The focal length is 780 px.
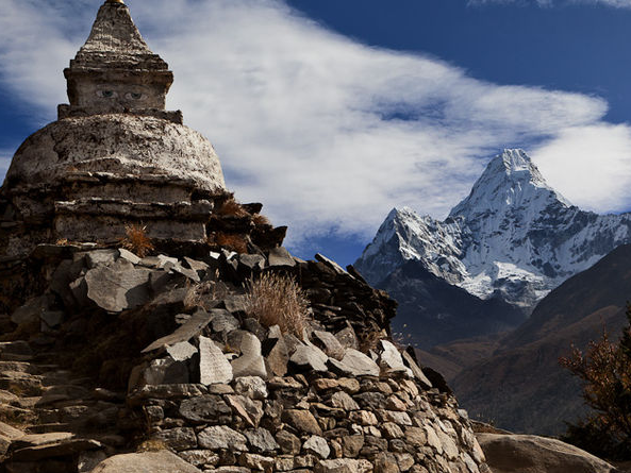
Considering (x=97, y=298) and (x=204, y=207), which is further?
(x=204, y=207)

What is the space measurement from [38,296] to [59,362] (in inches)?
93.6

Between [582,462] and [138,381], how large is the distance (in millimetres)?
7229

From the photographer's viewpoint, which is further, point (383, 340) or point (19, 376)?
point (383, 340)

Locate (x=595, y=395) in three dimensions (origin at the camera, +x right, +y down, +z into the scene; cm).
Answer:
(620, 354, 1707)

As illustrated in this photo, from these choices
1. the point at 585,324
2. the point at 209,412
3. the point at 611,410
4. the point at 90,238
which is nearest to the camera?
the point at 209,412

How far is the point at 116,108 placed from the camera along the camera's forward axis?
54.1ft

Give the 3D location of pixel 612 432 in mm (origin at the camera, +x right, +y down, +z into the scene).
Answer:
(5755, 3796, 14938)

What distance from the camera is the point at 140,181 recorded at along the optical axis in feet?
43.9

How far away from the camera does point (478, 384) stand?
241ft

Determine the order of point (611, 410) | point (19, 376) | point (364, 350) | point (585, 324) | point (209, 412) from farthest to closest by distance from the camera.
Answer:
point (585, 324)
point (611, 410)
point (364, 350)
point (19, 376)
point (209, 412)

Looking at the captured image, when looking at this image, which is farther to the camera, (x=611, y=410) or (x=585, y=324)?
(x=585, y=324)

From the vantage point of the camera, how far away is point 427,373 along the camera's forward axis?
11606 mm

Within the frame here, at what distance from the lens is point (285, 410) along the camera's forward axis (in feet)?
25.0

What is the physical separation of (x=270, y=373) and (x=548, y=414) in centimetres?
5510

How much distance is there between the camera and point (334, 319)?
10.8m

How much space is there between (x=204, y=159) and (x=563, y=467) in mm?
8249

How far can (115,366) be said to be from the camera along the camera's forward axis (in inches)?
327

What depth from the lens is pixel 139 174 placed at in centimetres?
1354

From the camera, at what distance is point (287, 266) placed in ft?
36.2

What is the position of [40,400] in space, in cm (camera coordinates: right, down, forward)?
(-276, 165, 792)

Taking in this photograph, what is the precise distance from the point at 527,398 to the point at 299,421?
61.0 metres

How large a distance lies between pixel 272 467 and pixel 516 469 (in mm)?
5496
